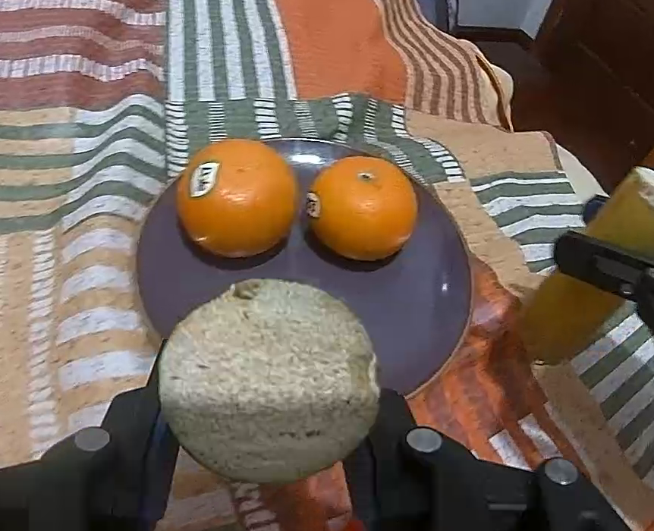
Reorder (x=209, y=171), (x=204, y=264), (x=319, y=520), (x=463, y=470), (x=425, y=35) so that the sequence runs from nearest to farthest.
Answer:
(x=463, y=470) → (x=319, y=520) → (x=209, y=171) → (x=204, y=264) → (x=425, y=35)

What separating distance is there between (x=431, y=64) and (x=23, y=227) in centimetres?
39.5

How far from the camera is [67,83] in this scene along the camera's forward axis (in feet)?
0.923

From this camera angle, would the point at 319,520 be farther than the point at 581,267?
Yes

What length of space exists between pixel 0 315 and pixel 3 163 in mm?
109

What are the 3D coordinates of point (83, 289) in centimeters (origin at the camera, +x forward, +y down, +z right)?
(21.3, 1.4, -12.2)

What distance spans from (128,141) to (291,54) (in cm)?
17.3

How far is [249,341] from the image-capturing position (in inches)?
3.23

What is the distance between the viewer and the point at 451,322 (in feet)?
0.822

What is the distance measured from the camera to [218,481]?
18.5cm

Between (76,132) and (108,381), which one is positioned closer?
(108,381)

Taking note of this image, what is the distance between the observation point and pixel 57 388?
0.196 meters

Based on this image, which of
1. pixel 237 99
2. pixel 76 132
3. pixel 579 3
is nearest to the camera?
pixel 76 132

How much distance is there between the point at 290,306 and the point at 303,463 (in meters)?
0.029

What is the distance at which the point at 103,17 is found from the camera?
0.313 m

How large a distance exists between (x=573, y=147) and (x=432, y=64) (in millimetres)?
1479

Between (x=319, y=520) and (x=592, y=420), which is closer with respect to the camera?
(x=319, y=520)

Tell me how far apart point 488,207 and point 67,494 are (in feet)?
1.068

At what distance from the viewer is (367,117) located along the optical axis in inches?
14.95

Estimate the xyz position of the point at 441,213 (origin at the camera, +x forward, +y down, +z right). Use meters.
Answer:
(0.292, -0.032, 0.074)

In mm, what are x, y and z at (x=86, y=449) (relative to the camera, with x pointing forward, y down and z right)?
(68, 33, -40)

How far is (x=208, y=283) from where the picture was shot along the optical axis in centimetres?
24.6

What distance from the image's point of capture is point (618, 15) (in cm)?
146.4
